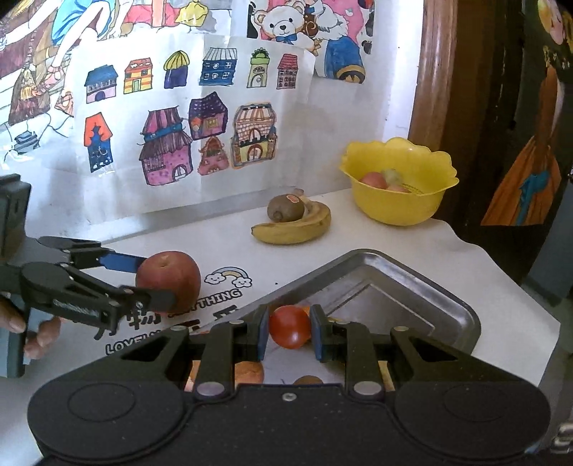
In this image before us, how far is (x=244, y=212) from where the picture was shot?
44.8 cm

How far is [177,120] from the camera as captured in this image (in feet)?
1.044

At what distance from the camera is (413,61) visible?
0.410 m

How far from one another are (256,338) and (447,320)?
26.9cm

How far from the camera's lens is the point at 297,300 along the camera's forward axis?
0.961ft

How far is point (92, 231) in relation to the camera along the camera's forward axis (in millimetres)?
327

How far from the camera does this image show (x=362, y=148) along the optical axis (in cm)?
50.0

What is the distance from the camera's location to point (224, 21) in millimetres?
267

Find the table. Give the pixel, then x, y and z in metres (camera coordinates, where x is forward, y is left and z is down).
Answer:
(222, 236), at (0.389, 0.099, -0.016)

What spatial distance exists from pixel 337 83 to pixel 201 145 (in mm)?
273

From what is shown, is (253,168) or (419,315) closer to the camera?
(419,315)

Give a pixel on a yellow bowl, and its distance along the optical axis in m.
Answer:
(397,203), 0.386 m

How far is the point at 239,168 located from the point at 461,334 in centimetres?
38.8

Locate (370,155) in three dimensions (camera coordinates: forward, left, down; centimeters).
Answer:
(50.7, -16.5, -18.7)

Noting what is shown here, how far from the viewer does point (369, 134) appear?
20.66 inches

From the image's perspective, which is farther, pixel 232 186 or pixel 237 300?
pixel 232 186

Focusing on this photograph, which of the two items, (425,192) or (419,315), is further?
(425,192)

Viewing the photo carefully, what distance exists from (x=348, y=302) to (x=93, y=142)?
39.1cm

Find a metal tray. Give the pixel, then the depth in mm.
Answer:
(411, 286), 315 mm

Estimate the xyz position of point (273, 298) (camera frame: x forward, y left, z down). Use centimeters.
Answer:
(28.1, 1.7, 5.5)

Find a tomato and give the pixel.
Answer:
(290, 326)
